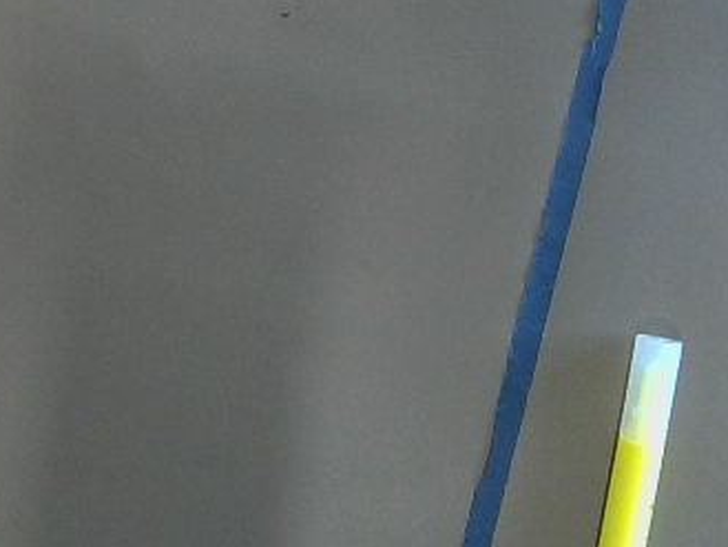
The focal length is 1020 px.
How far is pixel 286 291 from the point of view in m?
0.364

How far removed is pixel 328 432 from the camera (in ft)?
1.208

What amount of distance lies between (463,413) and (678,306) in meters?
0.083

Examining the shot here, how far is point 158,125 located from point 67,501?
13.9 cm

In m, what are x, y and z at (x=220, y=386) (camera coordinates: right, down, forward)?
(-0.051, 0.040, 0.368)

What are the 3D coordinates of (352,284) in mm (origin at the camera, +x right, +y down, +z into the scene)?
(-4, 4, 363)

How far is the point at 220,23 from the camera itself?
356mm

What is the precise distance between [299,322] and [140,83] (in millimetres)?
102

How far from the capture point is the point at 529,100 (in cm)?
35.4

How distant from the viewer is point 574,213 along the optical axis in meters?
0.357

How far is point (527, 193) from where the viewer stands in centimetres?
35.7

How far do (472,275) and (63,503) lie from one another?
16.8 centimetres

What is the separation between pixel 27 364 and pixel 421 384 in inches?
5.56

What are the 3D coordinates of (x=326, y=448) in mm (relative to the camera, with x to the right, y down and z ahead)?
(-13, 62, 369)

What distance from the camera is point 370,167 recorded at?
0.358 m

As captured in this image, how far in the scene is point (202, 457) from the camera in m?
0.371

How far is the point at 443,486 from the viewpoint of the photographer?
0.368 m

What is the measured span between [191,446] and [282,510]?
4.0cm
